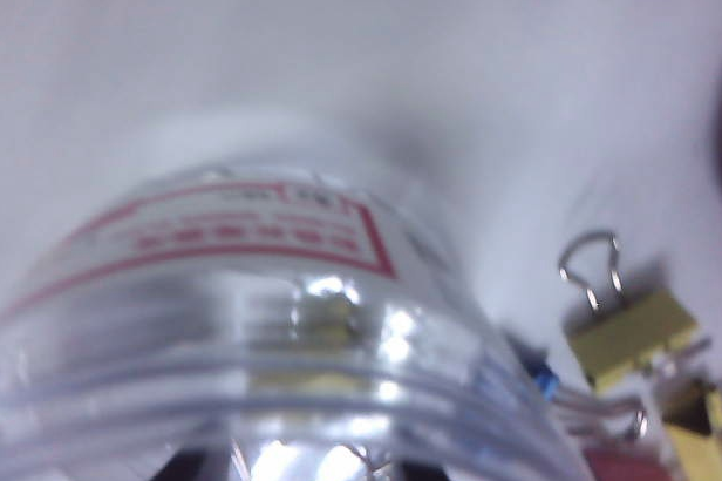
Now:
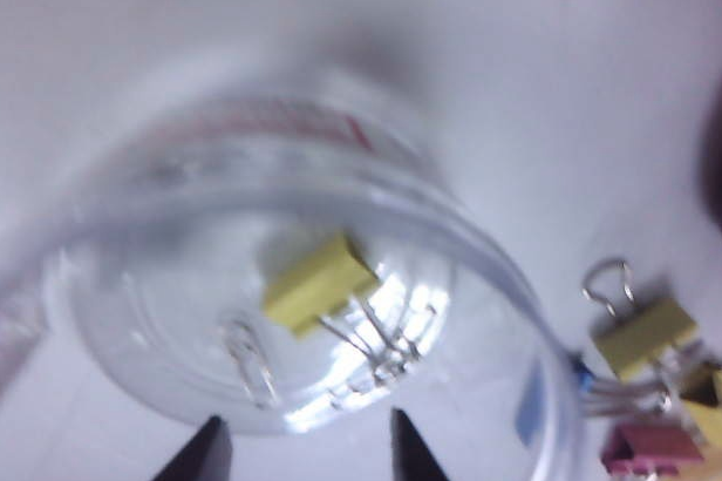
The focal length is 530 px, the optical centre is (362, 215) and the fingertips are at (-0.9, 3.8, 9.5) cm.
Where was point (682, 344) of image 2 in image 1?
[677, 347]
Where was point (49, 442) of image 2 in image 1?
out of view
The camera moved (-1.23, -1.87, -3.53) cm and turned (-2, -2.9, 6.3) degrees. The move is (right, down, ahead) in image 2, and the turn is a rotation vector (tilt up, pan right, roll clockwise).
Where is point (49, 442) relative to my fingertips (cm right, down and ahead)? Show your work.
Same point in image 1: out of view, so can't triangulate
Estimated depth ≈ 14.3 cm
Right of the camera = (x - centre x) × depth / focal length = (49 - 362) × 14.3 / 530 = -8.4 cm
Down from the camera = (y - centre y) × depth / focal length = (442 - 215) × 14.3 / 530 = 6.1 cm
From the fingertips = (right, down, depth) - fingertips = (-8.4, 6.1, 14.3) - (-0.9, 3.8, 9.5) = (-7.5, 2.3, 4.8) cm
If I closed now, would that point be between the fingertips? no
